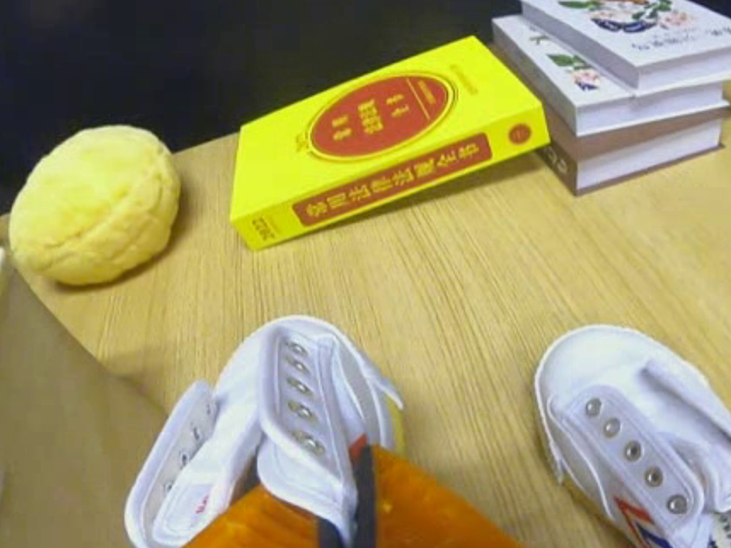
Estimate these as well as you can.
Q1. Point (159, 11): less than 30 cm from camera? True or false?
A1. false

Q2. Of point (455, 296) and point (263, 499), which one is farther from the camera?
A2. point (455, 296)

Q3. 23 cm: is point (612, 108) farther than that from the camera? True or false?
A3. true

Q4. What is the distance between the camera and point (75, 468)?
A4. 21.7 cm

